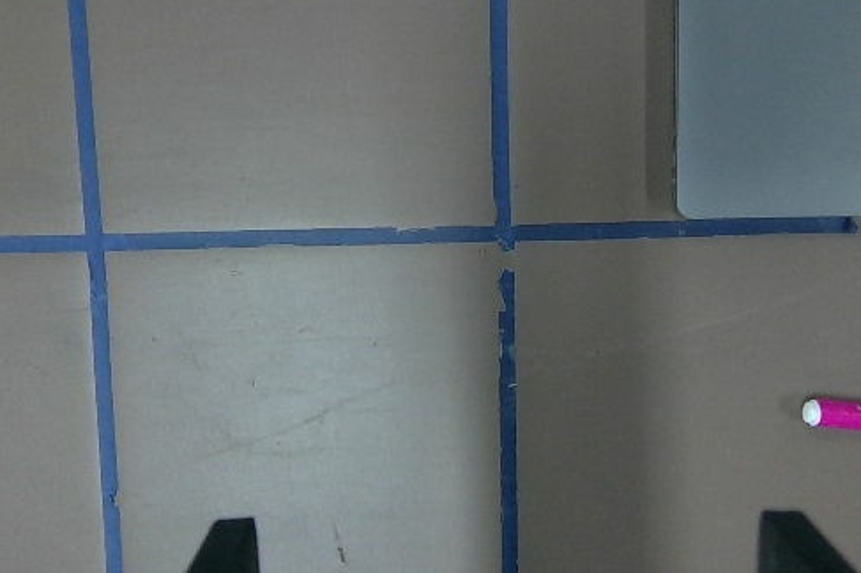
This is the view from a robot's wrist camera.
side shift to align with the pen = Right: 211 mm.
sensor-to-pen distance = 485 mm.
